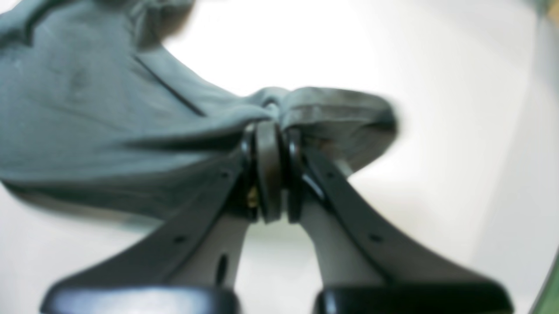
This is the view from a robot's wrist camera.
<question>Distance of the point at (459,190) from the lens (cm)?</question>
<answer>approximately 28 centimeters</answer>
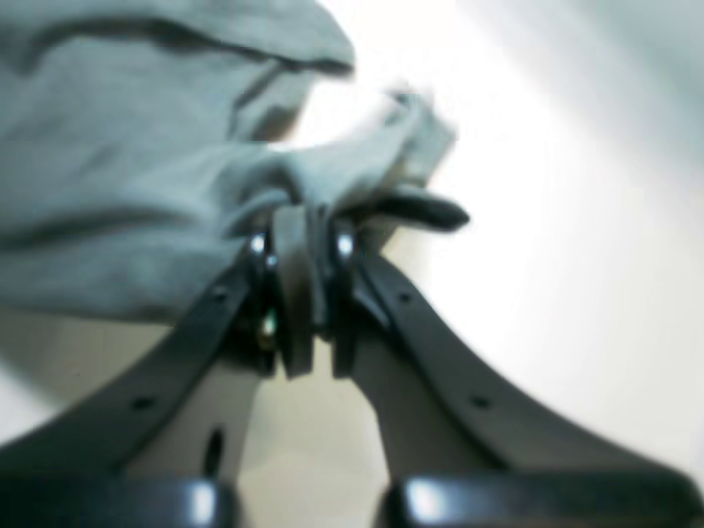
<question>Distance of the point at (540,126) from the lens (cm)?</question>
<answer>approximately 40 centimeters</answer>
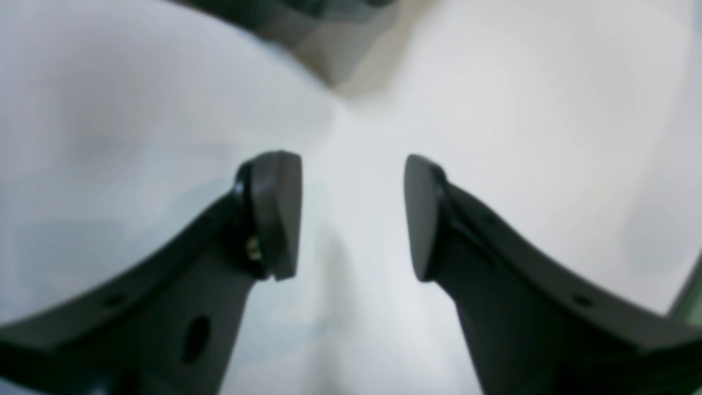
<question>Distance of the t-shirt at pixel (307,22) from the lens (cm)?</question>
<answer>approximately 14 centimeters</answer>
